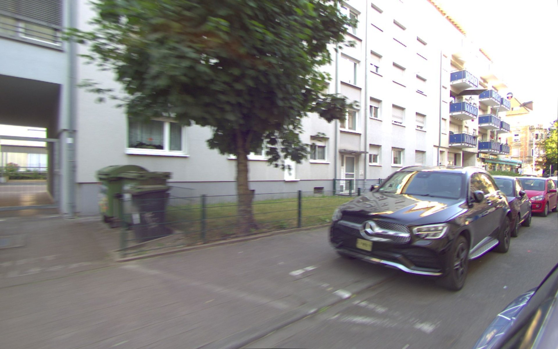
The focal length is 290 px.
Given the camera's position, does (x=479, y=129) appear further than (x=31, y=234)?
Yes

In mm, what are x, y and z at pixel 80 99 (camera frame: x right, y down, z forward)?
(-5477, -1944, 8100)

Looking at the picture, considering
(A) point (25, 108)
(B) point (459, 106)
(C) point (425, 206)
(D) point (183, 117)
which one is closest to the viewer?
(C) point (425, 206)

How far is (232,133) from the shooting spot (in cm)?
608

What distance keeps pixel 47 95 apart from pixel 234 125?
8.00 meters

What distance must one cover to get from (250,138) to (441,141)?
78.3 feet

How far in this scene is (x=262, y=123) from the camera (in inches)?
235

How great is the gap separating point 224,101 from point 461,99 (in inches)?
1100

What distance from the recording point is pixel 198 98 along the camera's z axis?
459cm

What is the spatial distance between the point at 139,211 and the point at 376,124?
52.7 ft

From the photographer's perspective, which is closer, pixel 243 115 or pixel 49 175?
pixel 243 115

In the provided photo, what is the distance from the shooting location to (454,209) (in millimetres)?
3890

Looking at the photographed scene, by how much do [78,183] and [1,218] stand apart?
1942mm

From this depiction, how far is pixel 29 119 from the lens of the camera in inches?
542

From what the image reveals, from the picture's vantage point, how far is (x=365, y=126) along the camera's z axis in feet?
56.9

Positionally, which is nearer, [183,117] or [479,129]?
[183,117]

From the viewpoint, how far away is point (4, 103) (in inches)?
412

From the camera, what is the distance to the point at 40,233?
6.17m

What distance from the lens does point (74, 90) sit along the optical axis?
318 inches

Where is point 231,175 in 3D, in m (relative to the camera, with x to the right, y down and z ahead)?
(-1.70, 0.17, 11.10)

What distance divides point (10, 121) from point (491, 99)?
139 feet

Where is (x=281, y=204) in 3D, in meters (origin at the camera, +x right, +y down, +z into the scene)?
(0.21, 1.13, 10.05)

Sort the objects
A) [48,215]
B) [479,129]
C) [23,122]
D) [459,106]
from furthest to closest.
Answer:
[479,129], [459,106], [23,122], [48,215]
